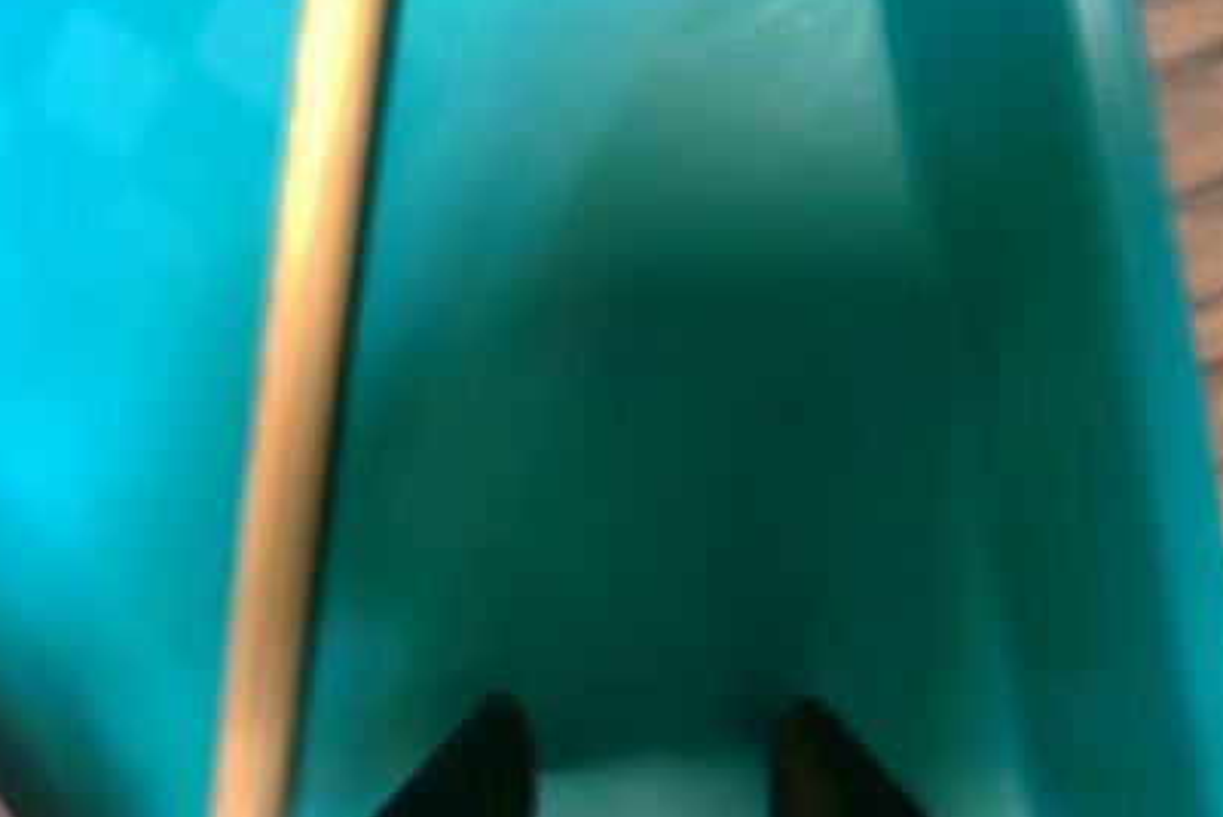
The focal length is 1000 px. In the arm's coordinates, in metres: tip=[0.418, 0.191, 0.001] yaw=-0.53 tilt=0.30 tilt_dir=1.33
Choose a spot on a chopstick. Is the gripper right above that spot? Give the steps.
Chopstick: at (310, 298)
Where the gripper would land: (652, 718)
Gap right in the image ~ -0.032 m
Gap up in the image ~ 0.043 m
Image right, in the arm's axes = (cos(yaw), sin(yaw)) = (cos(-0.53), sin(-0.53)) = (0.863, -0.506)
Image up, in the arm's axes = (-sin(yaw), cos(yaw)) = (0.506, 0.863)
Move = gap right * image right + gap up * image up = -0.032 * (0.863, -0.506) + 0.043 * (0.506, 0.863) = (-0.006, 0.053) m
New position = tip + move = (0.418, 0.191) + (-0.006, 0.053) = (0.412, 0.244) m
Length of the move = sqrt((-0.006)**2 + 0.053**2) = 0.053 m
Lined up (within 0.02 m)? 0.053 >= 0.02, so no
